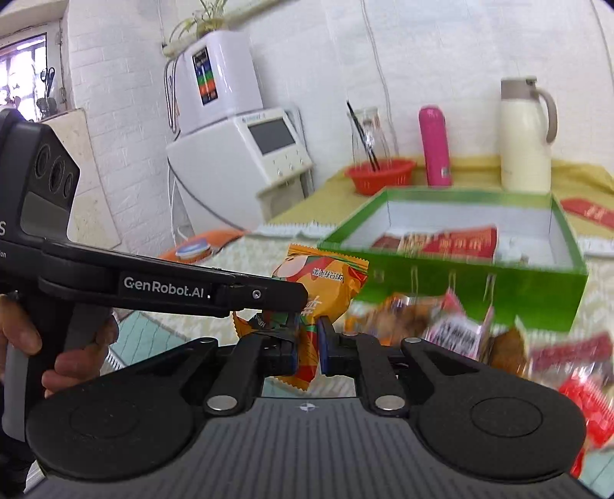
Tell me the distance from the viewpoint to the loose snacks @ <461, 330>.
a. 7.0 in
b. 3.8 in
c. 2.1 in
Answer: a.
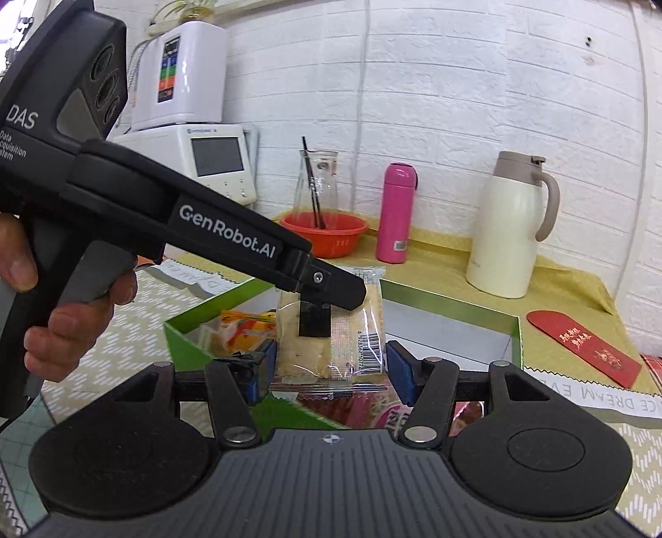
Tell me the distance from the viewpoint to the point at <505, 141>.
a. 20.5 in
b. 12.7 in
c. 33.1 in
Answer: a.
